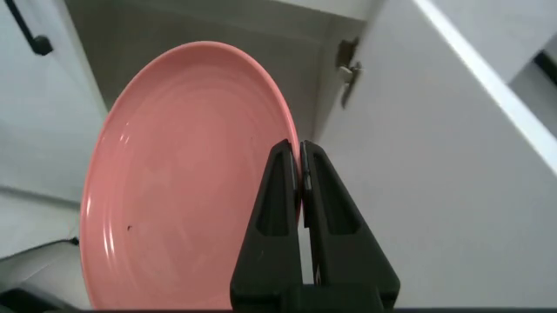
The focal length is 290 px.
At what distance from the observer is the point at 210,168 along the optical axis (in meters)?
0.167

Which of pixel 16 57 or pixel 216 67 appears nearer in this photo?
pixel 216 67

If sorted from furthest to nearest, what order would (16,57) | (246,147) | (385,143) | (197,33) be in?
(197,33) > (16,57) > (385,143) > (246,147)

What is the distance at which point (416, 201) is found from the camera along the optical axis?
18.8 centimetres

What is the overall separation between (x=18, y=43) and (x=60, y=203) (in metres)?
0.588

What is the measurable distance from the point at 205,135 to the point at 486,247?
0.155 m

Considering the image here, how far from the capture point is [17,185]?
68.7 centimetres

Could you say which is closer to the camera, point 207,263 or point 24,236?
point 207,263

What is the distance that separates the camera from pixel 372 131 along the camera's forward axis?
0.255 metres

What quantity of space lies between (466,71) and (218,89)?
137 mm

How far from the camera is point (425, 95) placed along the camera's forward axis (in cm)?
18.6

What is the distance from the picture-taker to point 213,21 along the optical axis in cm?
77.2

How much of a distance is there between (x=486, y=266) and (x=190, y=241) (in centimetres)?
15.4

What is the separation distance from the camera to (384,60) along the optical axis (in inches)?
9.66

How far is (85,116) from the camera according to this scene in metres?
0.466

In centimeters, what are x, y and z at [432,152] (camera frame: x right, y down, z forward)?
(9.5, -0.3, 17.5)

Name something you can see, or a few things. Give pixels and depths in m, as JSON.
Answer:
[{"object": "plate", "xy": [183, 165], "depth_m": 0.177}]

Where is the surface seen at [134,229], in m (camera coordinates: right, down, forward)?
(-0.093, 0.046, 0.186)
